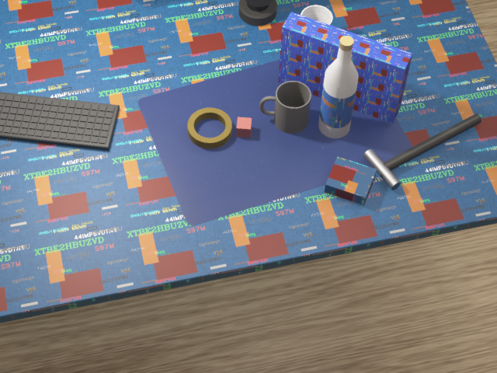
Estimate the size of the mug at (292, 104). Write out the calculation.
Real size ≈ 11.2 cm
Edges: (274, 122), (309, 89)
Apparent size = √((309 − 274)² + (122 − 89)²) = 48 px
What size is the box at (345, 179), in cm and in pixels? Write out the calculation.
Real size ≈ 9.7 cm
Edges: (330, 174), (371, 187)
Apparent size = √((371 − 330)² + (187 − 174)²) = 43 px
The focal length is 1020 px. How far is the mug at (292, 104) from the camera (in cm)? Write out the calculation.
Distance = focal length × real size ÷ apparent size = 1020 × 11.2 ÷ 48 = 238.0 cm
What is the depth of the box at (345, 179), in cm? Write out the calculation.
Distance = focal length × real size ÷ apparent size = 1020 × 9.7 ÷ 43 = 230.1 cm
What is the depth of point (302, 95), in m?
2.432
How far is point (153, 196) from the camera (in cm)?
233.0
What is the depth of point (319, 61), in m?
2.399
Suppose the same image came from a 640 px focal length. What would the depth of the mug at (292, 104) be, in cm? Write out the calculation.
Distance = focal length × real size ÷ apparent size = 640 × 11.2 ÷ 48 = 149.3 cm
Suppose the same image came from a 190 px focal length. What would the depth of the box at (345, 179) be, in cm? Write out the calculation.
Distance = focal length × real size ÷ apparent size = 190 × 9.7 ÷ 43 = 42.9 cm
